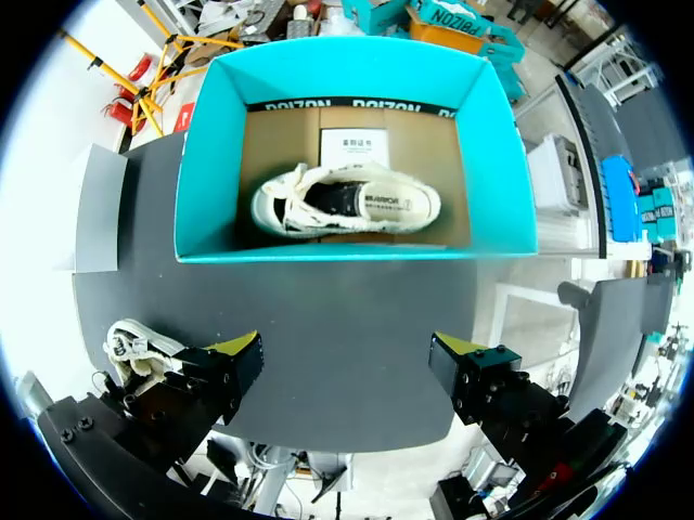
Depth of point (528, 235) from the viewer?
around 8.0 inches
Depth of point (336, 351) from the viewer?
around 13.8 inches
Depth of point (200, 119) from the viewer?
around 8.0 inches
